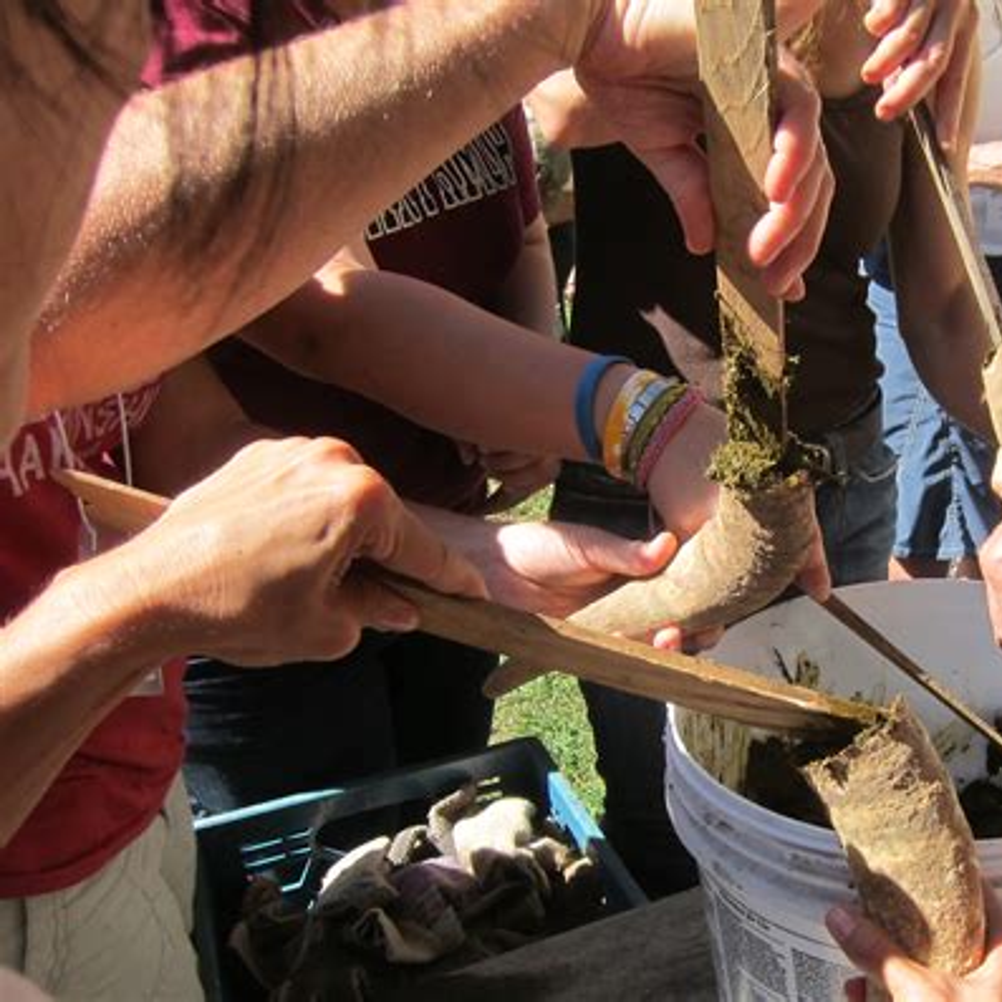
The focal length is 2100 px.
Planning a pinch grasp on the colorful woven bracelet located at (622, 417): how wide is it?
Roughly 11 mm.
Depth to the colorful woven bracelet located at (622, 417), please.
Roughly 1146 mm.
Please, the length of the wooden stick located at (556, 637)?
Roughly 379 mm.
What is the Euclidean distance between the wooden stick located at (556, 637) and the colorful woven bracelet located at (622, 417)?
Roughly 260 mm.
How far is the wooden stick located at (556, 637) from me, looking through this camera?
Roughly 909 mm.
